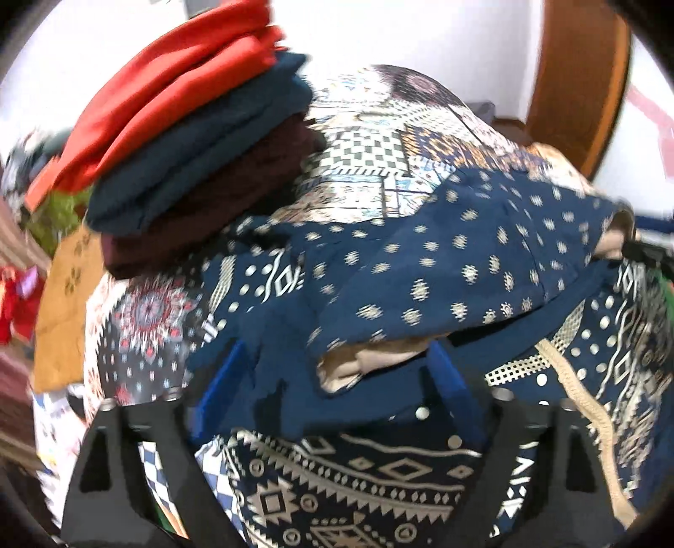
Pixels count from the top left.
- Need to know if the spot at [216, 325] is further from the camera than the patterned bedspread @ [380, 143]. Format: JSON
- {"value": false}
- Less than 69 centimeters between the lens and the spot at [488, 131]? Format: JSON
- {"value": true}
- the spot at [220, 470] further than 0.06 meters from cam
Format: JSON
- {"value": true}
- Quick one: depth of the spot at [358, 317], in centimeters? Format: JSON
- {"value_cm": 13.9}
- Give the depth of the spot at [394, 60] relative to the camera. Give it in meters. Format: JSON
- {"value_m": 1.104}
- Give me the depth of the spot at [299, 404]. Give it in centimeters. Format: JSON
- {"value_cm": 15.3}
